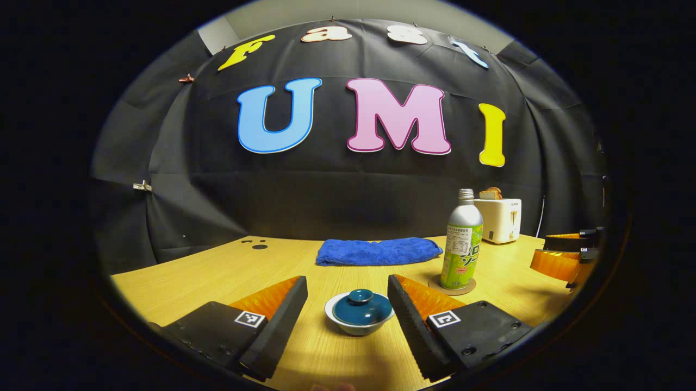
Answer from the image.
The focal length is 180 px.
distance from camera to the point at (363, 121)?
50.6 cm
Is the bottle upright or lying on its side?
Upright
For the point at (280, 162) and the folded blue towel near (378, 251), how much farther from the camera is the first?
13.2 cm
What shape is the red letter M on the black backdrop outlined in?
The letter M is not red; it is pink with a darker pink outline.
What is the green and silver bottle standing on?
A round coaster on the table
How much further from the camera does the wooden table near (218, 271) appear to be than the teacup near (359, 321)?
15.4 cm
